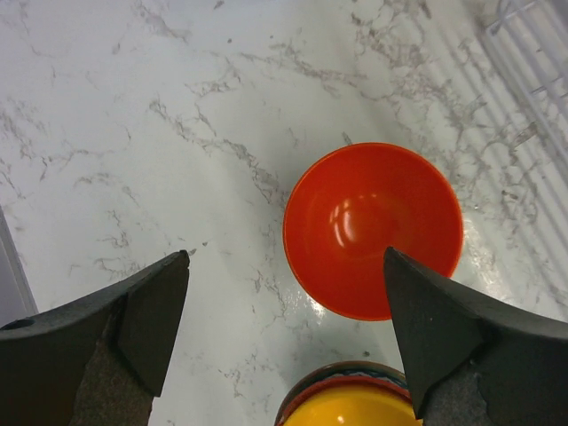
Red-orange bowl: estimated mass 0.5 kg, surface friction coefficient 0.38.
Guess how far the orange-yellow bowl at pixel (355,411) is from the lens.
0.222 m
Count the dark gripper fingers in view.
Two gripper fingers.
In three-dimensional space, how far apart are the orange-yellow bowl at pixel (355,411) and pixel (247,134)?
0.235 m
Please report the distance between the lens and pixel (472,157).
0.286 m
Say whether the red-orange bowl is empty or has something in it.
The red-orange bowl is empty.
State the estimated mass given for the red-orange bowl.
The estimated mass of the red-orange bowl is 0.5 kg.
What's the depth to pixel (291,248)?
0.225 m
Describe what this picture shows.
A red-orange bowl sits on a white marble-patterned surface, with a yellow bowl nested in a darker rim partly visible below it and dark gripper fingers at the lower edges.
